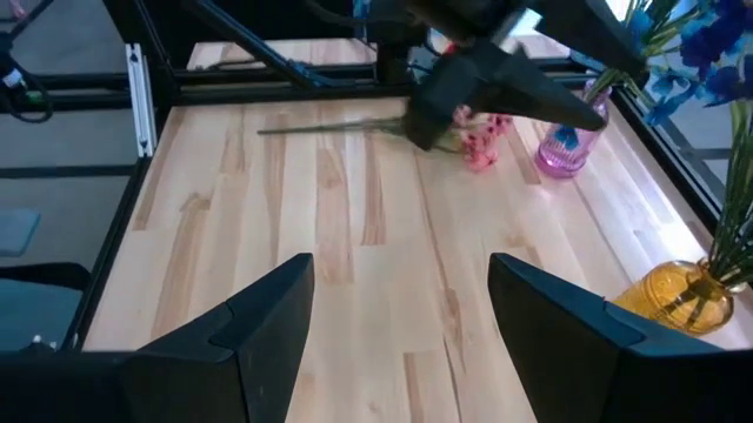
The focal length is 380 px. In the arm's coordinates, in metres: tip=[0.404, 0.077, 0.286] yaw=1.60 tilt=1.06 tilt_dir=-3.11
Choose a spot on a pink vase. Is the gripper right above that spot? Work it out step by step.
Pink vase: pixel (571, 147)
Going straight down, the gripper lands: below the image
Gap right in the image ≈ 0.172 m
Gap up in the image ≈ 0.215 m
Image right, in the arm's axes = (cos(yaw), sin(yaw)) = (cos(1.60), sin(1.60)) = (-0.029, 1.000)
Image up, in the arm's axes = (-sin(yaw), cos(yaw)) = (-1.000, -0.029)
Move = gap right * image right + gap up * image up = 0.172 * (-0.029, 1.000) + 0.215 * (-1.000, -0.029) = (-0.220, 0.166) m
New position = tip + move = (0.404, 0.077) + (-0.220, 0.166) = (0.184, 0.243) m
Distance to move = sqrt((-0.220)^2 + 0.166^2) = 0.276 m
Lined up (within 0.02 m)? 0.276 >= 0.02, so no
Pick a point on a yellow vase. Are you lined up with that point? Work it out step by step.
Yellow vase: pixel (678, 297)
Going straight down, the gripper lands: below the image
Gap right in the image ≈ 0.248 m
Gap up in the image ≈ 0.093 m
Image right, in the arm's axes = (cos(yaw), sin(yaw)) = (cos(1.60), sin(1.60)) = (-0.029, 1.000)
Image up, in the arm's axes = (-sin(yaw), cos(yaw)) = (-1.000, -0.029)
Move = gap right * image right + gap up * image up = 0.248 * (-0.029, 1.000) + 0.093 * (-1.000, -0.029) = (-0.100, 0.245) m
New position = tip + move = (0.404, 0.077) + (-0.100, 0.245) = (0.304, 0.322) m
Distance to move = sqrt((-0.100)^2 + 0.245^2) = 0.265 m
Lined up (within 0.02 m)? 0.265 >= 0.02, so no
